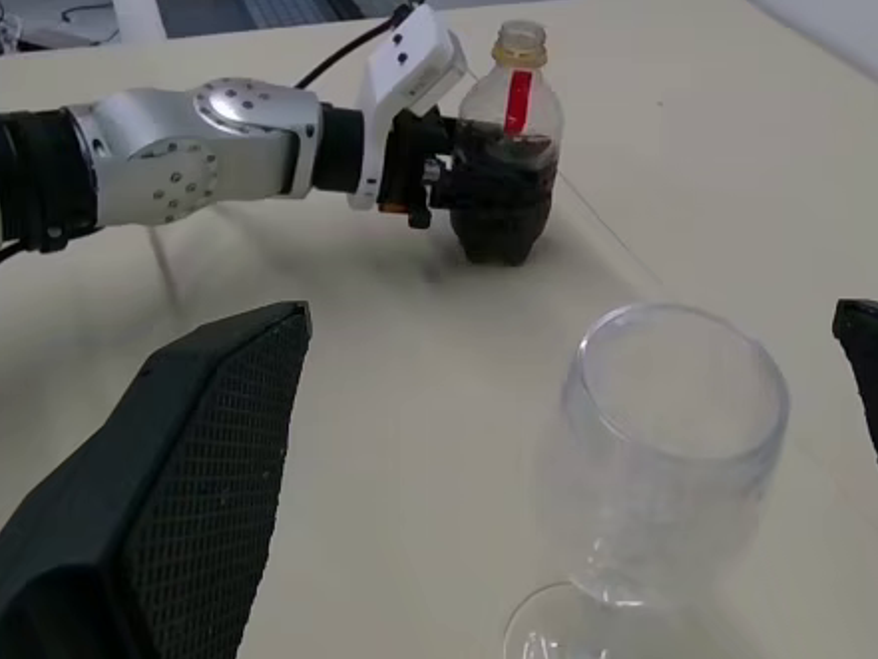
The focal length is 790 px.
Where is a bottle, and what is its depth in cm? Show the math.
Position in the image: (510, 112)
Endpoints: (457, 135), (558, 150)
Span in the image = sqrt((558 - 457)^2 + (150 - 135)^2) = 102 px
True span ≈ 5.9 cm
Depth = focal length * true span / span in the image = 790 * 5.9 / 102 = 45.7 cm
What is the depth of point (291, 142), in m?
0.40
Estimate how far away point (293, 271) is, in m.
0.48
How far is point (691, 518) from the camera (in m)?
0.21
